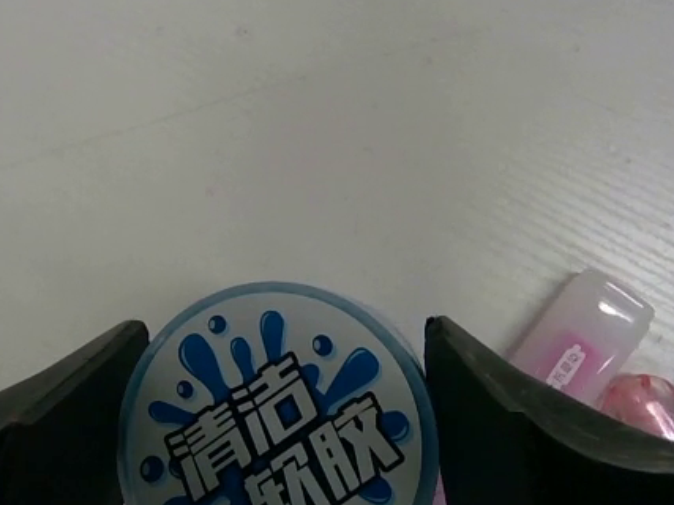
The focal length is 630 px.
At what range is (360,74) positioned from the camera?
197 mm

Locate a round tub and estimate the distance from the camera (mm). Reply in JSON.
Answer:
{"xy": [275, 445], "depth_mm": 118}

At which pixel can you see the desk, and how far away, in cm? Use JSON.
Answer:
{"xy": [275, 59], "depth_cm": 20.1}

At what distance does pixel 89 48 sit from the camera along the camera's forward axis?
211 millimetres

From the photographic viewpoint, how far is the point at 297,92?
0.652 ft

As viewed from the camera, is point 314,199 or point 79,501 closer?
point 79,501

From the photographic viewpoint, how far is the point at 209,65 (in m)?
0.204

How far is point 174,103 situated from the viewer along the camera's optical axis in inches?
8.03

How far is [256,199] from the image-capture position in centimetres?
19.6

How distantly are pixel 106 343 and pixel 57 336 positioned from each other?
0.088 m

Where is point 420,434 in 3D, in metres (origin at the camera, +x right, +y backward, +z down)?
(0.015, -0.115, 0.033)

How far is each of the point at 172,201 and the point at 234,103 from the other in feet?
0.123

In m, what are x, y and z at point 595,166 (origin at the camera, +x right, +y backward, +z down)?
(0.075, -0.183, -0.025)

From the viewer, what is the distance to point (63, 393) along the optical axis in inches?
3.75

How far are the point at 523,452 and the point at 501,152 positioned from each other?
0.124 m

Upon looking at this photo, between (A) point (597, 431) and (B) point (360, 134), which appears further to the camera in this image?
(B) point (360, 134)

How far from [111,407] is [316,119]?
0.115 metres

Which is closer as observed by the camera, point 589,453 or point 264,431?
point 589,453

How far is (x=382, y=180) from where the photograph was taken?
19.1cm
